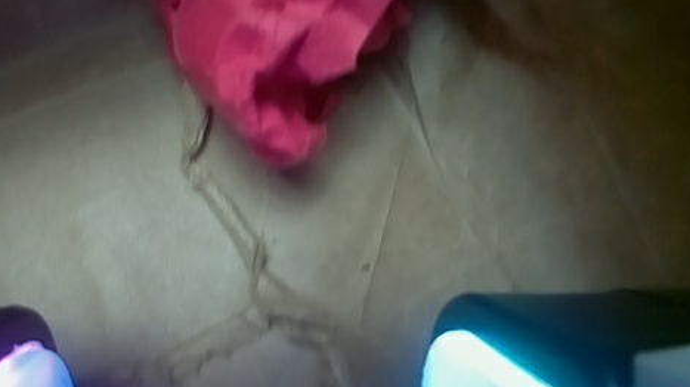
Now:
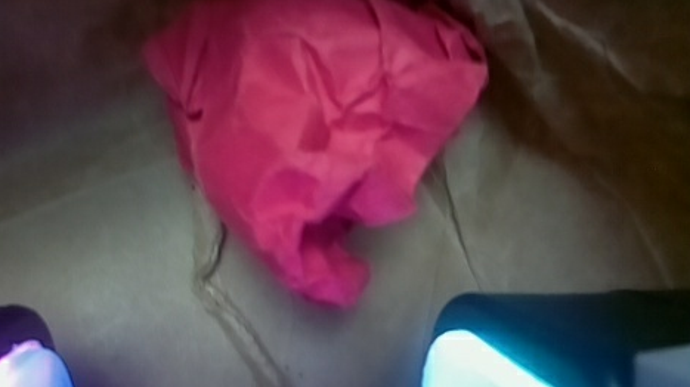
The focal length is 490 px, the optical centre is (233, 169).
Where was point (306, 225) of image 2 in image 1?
[258, 74]
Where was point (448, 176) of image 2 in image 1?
[412, 75]
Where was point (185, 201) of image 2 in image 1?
[175, 95]
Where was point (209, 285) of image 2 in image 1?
[195, 164]
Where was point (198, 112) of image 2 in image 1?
[178, 0]
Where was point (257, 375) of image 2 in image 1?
[236, 242]
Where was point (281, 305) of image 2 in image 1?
[259, 184]
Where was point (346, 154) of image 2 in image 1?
[293, 15]
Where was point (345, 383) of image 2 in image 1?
[314, 251]
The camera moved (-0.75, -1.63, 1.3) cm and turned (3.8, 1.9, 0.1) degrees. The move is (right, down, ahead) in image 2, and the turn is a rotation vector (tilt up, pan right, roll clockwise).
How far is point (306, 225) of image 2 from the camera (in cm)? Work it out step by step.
Same point in image 1: (258, 74)
Lens distortion: small
Without the rotation = (258, 74) rotated by (-3.8, -1.9, -0.1) degrees = (241, 107)
Disparity in y = 107 − 225 = -118 px
Pixels from centre = 107 − 169 = -62 px
Depth = (focal length × move down − pixels from centre × move ahead) ÷ disparity = (490 × (-1.63) − (-62) × 1.3) ÷ (-118) = (-798.7 − (-80.6)) ÷ (-118) = -718.1 ÷ (-118) = 6.1 cm
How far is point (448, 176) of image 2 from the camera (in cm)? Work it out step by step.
Same point in image 1: (412, 75)
Lens distortion: small
Without the rotation = (412, 75) rotated by (-3.8, -1.9, -0.1) degrees = (392, 109)
Disparity in y = 109 − 176 = -67 px
Pixels from centre = 109 − 169 = -60 px
Depth = (focal length × move down − pixels from centre × move ahead) ÷ disparity = (490 × (-1.63) − (-60) × 1.3) ÷ (-67) = (-798.7 − (-78)) ÷ (-67) = -720.7 ÷ (-67) = 10.8 cm
